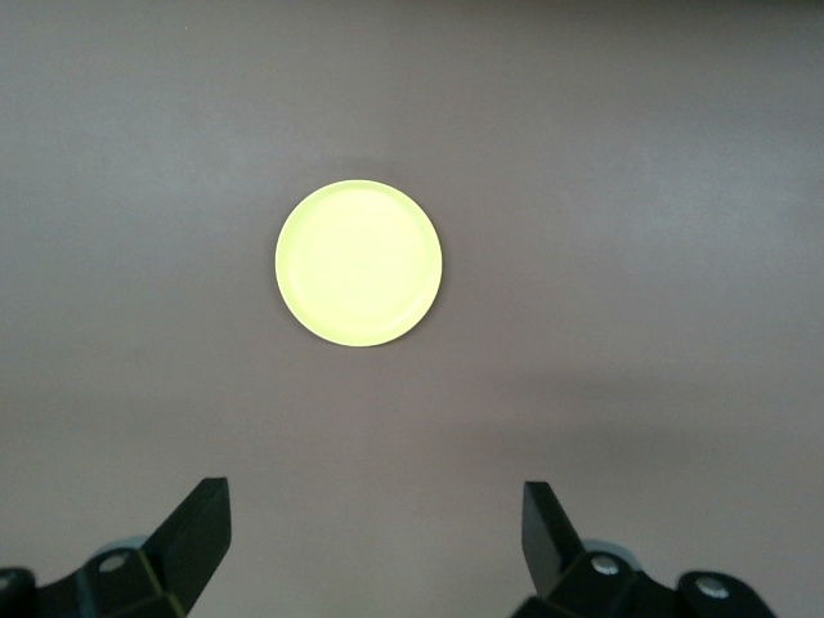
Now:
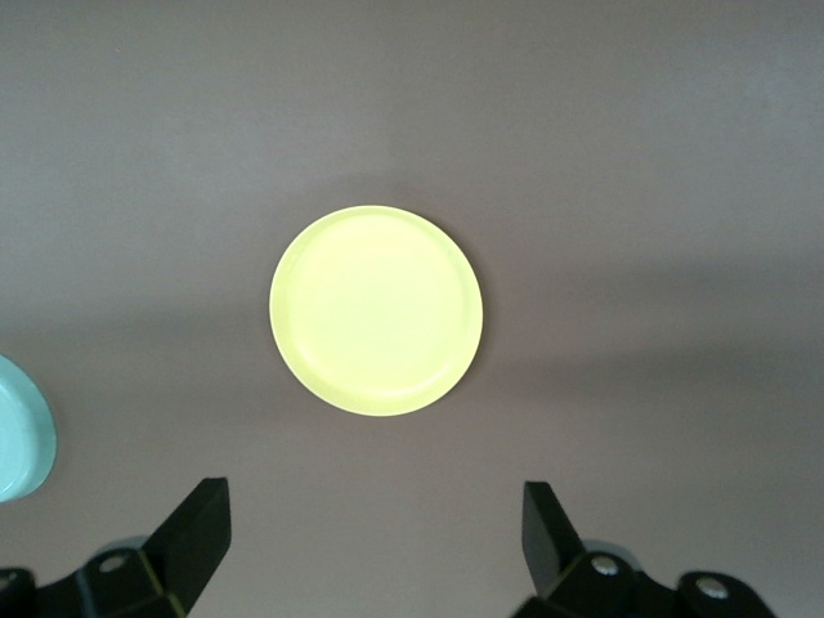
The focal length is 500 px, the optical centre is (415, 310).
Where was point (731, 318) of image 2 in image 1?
[610, 303]
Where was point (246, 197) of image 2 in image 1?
[271, 160]
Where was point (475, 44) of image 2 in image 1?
[461, 83]
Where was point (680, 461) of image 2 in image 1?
[567, 406]
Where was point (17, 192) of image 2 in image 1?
[67, 121]
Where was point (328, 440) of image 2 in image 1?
[302, 366]
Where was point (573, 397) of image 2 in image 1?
[497, 349]
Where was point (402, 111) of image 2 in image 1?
[403, 119]
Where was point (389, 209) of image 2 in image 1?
[384, 186]
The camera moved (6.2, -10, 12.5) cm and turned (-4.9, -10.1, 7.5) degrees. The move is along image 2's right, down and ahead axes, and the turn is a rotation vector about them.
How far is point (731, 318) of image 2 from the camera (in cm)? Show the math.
In image 1: (610, 303)
Lens distortion: small
With the camera's turn undone = (610, 303) rotated by (4.9, 10.1, -7.5) degrees = (716, 223)
Disparity in y = 223 - 318 = -95 px
Pixels from centre = 223 - 310 = -87 px
Depth = (focal length × move down - pixels from centre × move ahead) / disparity = (500 × (-10) - (-87) × 12.5) / (-95) = (-5000 - (-1087.5)) / (-95) = -3912.5 / (-95) = 41.2 cm
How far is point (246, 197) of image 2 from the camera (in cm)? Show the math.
In image 1: (271, 160)
Lens distortion: small
With the camera's turn undone = (271, 160) rotated by (4.9, 10.1, -7.5) degrees = (339, 133)
Disparity in x = 339 - 246 = 93 px
Pixels from centre = 339 - 415 = -76 px
Depth = (focal length × move right - pixels from centre × move ahead) / disparity = (500 × 6.2 - (-76) × 12.5) / 93 = (3100 - (-950)) / 93 = 4050 / 93 = 43.5 cm
